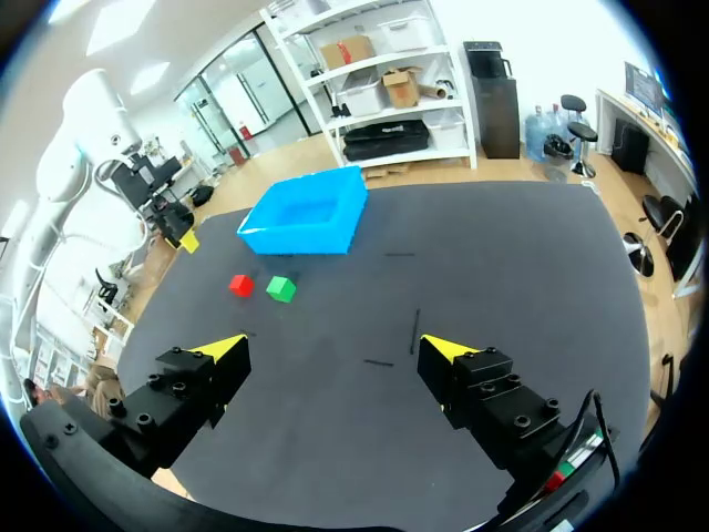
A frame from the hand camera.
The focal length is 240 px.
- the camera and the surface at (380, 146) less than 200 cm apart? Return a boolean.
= True
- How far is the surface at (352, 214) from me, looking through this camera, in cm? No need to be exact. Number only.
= 40
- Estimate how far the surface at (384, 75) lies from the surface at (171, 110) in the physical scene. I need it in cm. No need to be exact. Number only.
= 456
